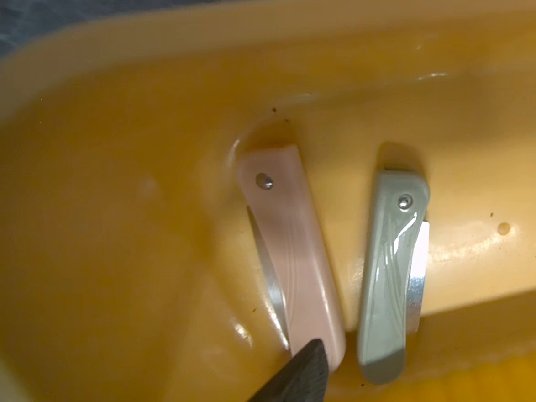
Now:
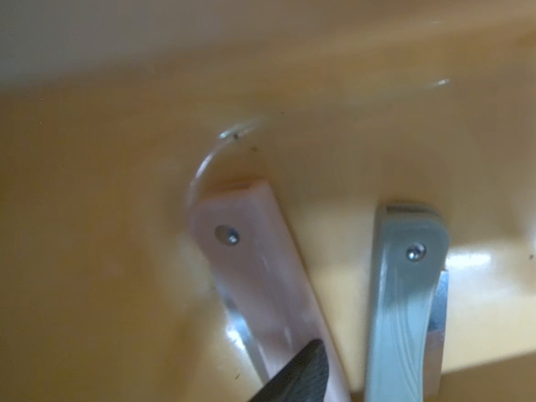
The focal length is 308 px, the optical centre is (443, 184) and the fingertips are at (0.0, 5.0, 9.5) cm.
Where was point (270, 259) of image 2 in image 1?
[294, 204]
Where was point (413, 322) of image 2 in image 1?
[401, 261]
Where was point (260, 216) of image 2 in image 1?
[288, 170]
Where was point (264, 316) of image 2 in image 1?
[284, 252]
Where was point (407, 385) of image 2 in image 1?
[393, 319]
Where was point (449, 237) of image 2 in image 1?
[429, 192]
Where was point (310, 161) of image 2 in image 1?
[327, 130]
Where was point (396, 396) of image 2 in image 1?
[384, 328]
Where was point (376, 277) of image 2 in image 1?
[374, 223]
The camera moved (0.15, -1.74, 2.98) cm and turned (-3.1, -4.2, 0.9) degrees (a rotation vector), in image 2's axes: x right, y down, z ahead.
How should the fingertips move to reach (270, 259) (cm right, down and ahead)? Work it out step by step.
Match in image 1: (294, 204)
Lens distortion: small
Without the rotation = (294, 204) rotated by (3.1, 4.2, -0.9) degrees = (321, 189)
Disparity in y = 189 - 259 = -70 px
Pixels from centre = 189 - 184 = 5 px
Depth = (focal length · move down - pixels from centre · move ahead) / disparity = (308 · (-1.74) - 5 · 2.98) / (-70) = (-535.92 - 14.9) / (-70) = -550.82 / (-70) = 7.9 cm
Right of the camera = (x - centre x) · depth / focal length = (270 - 443) · 7.9 / 308 = -4.4 cm
Down from the camera = (y - centre y) · depth / focal length = (259 - 184) · 7.9 / 308 = 1.9 cm
Offset = (right, down, depth) - fingertips = (-4.4, 1.9, 7.9) - (0.0, 5.0, 9.5) = (-4.4, -3.1, -1.6) cm
Is that point where the fingertips would close? no
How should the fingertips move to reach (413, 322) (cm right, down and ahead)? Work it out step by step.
Match in image 1: (401, 261)
Lens distortion: small
Without the rotation = (401, 261) rotated by (3.1, 4.2, -0.9) degrees = (425, 243)
Disparity in y = 243 - 322 = -79 px
Pixels from centre = 243 - 184 = 59 px
Depth = (focal length · move down - pixels from centre · move ahead) / disparity = (308 · (-1.74) - 59 · 2.98) / (-79) = (-535.92 - 175.82) / (-79) = -711.74 / (-79) = 9.0 cm
Right of the camera ≈ -0.9 cm
Down from the camera ≈ 3.8 cm
Offset = (right, down, depth) - fingertips = (-0.9, 3.8, 9.0) - (0.0, 5.0, 9.5) = (-0.9, -1.2, -0.5) cm
Is that point where the fingertips would close? maybe
